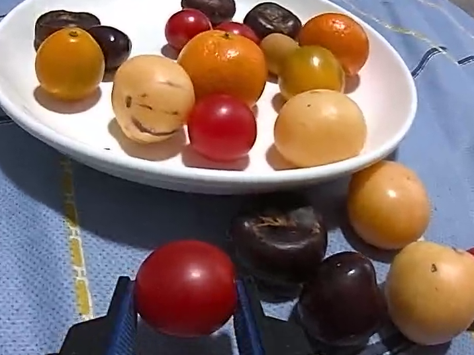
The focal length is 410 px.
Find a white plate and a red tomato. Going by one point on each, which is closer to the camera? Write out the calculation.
White plate: at (132, 0), depth ≈ 29.4 cm
Red tomato: at (183, 286), depth ≈ 10.5 cm
Comparison: 10.5 < 29.4
Closer to the camera: red tomato
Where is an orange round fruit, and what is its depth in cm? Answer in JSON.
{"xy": [338, 33], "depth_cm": 22.1}
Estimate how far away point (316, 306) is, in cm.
12.8
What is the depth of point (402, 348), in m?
0.135
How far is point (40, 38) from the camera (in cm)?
23.0
